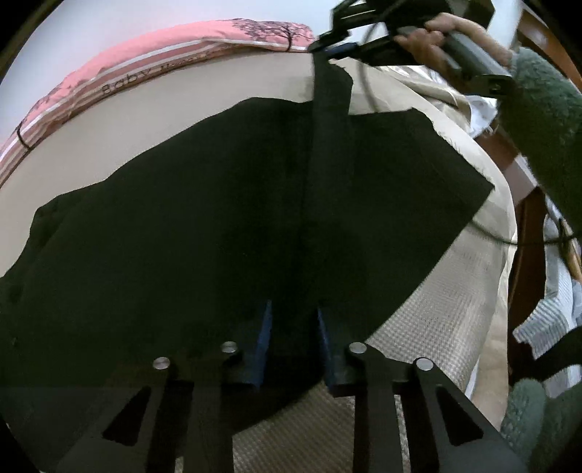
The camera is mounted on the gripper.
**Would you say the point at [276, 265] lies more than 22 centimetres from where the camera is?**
No

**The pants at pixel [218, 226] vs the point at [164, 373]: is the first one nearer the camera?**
No

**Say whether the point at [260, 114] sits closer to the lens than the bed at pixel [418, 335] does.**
No

